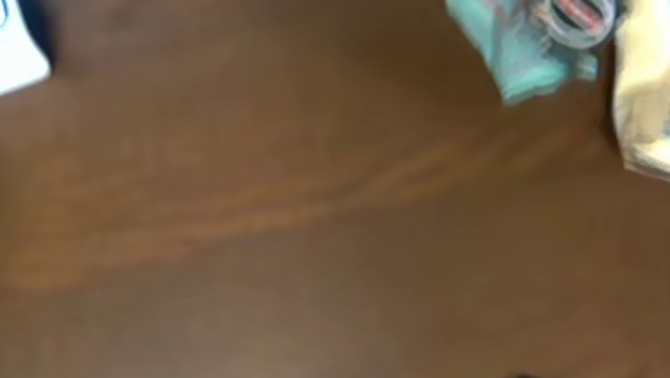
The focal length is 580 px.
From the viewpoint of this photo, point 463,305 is 47.9 centimetres away.
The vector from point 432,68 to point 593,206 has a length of 17.3 centimetres.
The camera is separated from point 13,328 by 48.3 centimetres.
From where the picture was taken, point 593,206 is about 49.7 centimetres away.
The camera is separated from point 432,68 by 53.5 centimetres.
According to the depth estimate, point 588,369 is 46.3 centimetres from the camera.
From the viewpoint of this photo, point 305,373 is 46.8 centimetres away.
